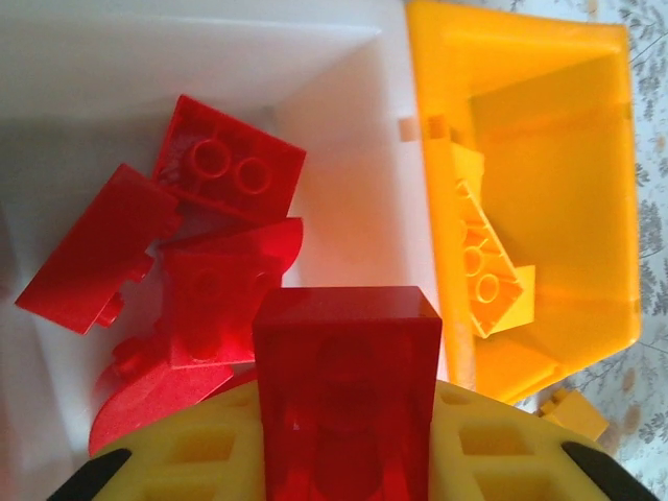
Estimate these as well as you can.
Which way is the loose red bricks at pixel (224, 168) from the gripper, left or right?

left

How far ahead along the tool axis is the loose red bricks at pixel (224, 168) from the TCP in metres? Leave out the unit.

0.070

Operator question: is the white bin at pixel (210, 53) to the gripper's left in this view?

yes

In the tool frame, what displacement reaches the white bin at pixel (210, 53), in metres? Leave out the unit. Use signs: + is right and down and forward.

(-0.034, -0.072, 0.043)

